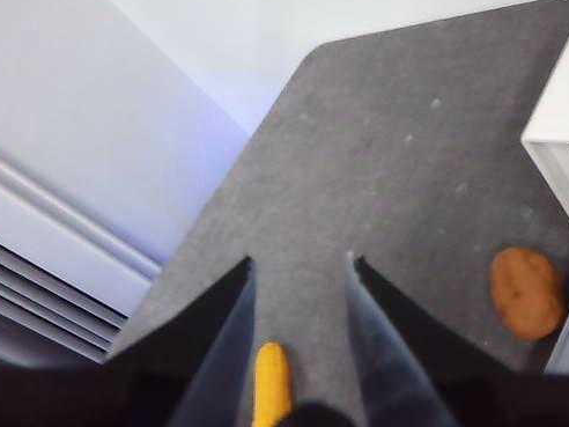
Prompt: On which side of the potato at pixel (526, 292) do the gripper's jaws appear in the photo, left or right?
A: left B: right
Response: A

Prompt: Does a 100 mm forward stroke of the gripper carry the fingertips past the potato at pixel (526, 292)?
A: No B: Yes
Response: A

